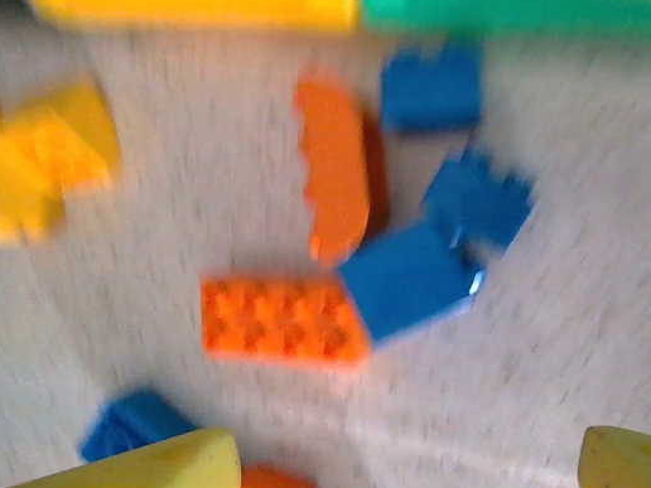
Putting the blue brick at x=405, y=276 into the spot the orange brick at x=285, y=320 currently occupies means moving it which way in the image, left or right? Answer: left
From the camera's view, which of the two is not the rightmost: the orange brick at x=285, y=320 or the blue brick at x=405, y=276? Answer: the orange brick
